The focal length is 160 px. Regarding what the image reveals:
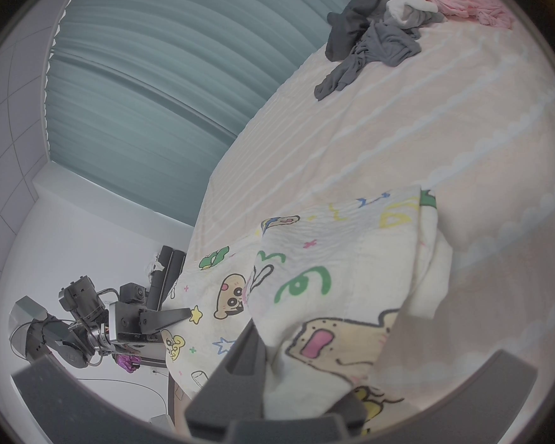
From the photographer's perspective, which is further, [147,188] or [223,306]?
[147,188]

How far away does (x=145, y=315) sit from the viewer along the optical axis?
0.144 metres

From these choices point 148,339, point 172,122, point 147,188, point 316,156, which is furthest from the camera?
point 147,188

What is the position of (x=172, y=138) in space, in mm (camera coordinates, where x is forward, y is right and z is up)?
(1303, -1002, 816)

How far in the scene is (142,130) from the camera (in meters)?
1.159

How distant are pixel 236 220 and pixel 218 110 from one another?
1.262 metres

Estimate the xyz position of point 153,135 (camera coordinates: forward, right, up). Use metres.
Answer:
(1.227, -1.178, 0.852)

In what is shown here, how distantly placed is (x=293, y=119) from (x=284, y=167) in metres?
0.205

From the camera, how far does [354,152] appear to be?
210 mm

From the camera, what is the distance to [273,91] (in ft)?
3.659

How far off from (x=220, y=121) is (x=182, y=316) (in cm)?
154.2

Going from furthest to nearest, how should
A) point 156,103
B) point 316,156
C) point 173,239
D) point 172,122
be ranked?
point 173,239, point 172,122, point 156,103, point 316,156

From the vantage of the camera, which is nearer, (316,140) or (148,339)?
(148,339)

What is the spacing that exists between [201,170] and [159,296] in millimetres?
1616

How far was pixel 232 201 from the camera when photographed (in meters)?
0.545

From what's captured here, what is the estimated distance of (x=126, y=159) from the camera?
134.4cm

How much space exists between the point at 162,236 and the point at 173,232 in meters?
0.168

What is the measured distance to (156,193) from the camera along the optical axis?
71.03 inches

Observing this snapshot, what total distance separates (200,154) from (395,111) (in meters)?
1.726

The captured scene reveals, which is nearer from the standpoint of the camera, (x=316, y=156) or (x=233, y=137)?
(x=316, y=156)

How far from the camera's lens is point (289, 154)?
0.363 metres

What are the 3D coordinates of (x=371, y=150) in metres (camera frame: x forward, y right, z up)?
(0.187, 0.122, 0.092)

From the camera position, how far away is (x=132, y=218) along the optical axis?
1.762 metres
